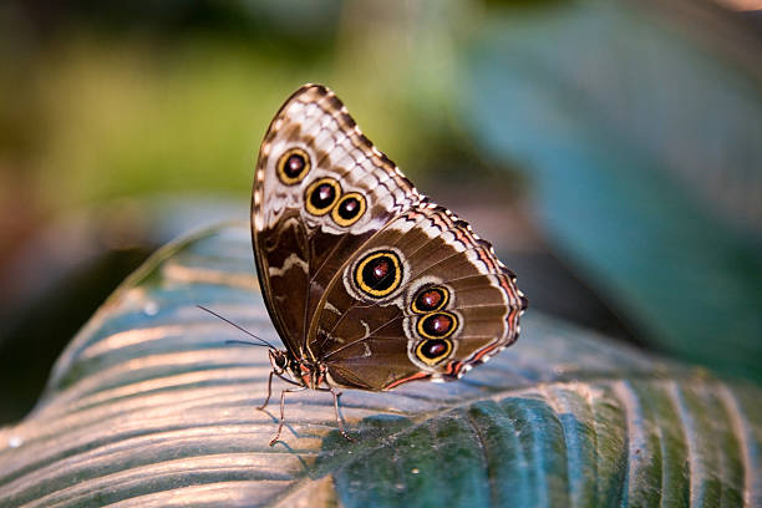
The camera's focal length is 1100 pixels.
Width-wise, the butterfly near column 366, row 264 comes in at 7.3 cm.
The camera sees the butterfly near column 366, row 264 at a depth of 25.9 cm.
